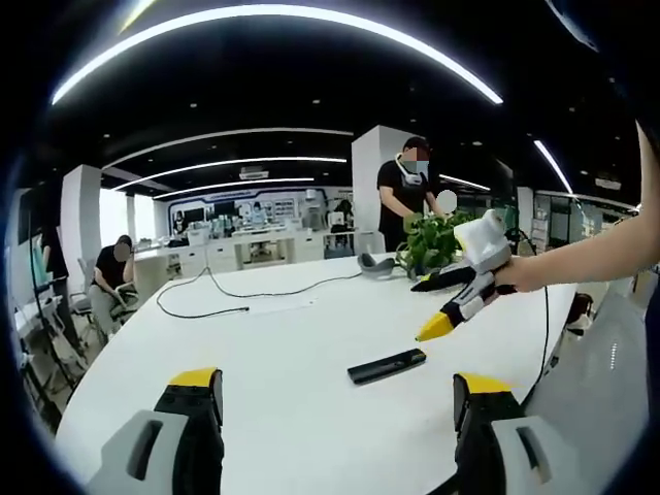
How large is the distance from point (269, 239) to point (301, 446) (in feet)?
8.88

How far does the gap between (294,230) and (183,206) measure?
3968mm

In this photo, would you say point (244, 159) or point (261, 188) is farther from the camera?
point (261, 188)

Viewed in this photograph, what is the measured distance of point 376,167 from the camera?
121.68 inches

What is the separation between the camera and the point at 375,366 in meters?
0.35

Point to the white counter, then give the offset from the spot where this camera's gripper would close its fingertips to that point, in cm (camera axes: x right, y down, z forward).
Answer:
(267, 351), offset (-15.4, 12.8, 29.2)

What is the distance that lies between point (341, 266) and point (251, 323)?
630mm

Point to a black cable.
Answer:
(222, 290)

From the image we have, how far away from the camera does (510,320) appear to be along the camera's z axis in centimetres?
45.4

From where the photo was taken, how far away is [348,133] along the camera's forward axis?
336.8cm

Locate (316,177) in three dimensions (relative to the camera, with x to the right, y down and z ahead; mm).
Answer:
(-624, -2132, 4930)

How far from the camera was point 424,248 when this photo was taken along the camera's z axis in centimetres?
80.2

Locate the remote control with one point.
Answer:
[387, 365]

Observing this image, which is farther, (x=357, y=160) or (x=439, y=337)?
(x=357, y=160)

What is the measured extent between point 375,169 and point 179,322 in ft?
10.68

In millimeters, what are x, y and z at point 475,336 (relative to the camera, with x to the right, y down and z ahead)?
(309, 162, 417)

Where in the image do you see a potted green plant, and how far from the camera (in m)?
(431, 240), 0.778 m

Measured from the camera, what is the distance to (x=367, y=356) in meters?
0.40

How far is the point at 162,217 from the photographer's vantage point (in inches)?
168.52

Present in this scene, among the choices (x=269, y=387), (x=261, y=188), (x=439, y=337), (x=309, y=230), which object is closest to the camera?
(x=269, y=387)

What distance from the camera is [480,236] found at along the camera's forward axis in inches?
9.46
